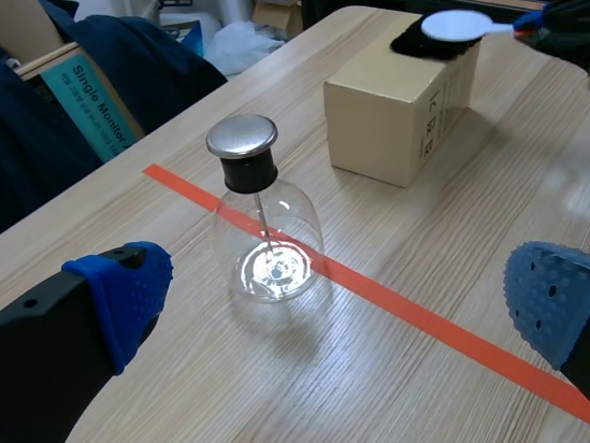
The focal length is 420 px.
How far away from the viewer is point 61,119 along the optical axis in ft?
1.87

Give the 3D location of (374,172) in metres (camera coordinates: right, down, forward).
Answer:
(0.087, -0.053, 0.461)

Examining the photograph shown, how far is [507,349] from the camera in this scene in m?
0.31

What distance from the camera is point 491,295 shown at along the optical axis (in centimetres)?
34.6

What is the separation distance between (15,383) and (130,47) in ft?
2.09

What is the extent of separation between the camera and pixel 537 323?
9.5cm

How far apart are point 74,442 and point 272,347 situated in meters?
0.17

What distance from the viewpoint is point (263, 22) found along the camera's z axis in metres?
2.34

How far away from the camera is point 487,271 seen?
363 millimetres

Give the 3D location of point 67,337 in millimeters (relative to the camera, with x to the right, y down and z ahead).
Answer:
(-42, 22, 78)

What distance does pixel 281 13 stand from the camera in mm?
2218

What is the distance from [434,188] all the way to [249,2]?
234.2 cm

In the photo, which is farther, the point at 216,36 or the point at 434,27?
the point at 216,36

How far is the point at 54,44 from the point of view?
22.89 inches

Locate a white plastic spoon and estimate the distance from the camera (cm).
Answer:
(463, 25), 43.7 cm

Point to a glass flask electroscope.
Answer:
(269, 236)

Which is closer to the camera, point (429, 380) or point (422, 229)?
point (429, 380)

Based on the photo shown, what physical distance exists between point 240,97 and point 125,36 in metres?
0.18

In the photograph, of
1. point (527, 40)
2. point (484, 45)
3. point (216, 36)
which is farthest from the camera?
point (216, 36)

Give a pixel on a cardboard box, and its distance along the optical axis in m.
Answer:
[398, 111], 0.393 m
